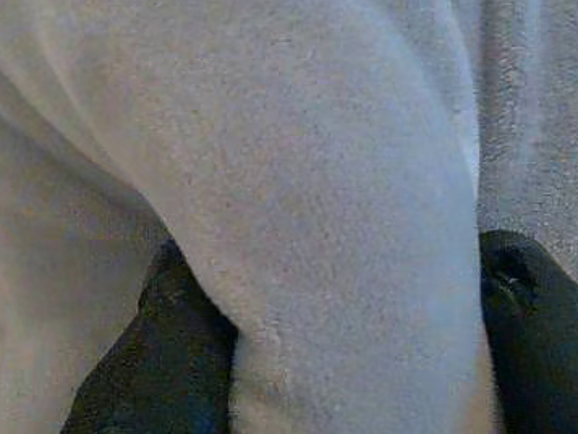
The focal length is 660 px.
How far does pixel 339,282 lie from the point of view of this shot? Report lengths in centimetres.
6.1
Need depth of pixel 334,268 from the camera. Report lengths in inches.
2.4
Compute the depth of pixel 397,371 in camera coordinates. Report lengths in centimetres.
6.2
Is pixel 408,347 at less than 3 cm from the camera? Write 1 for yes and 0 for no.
0
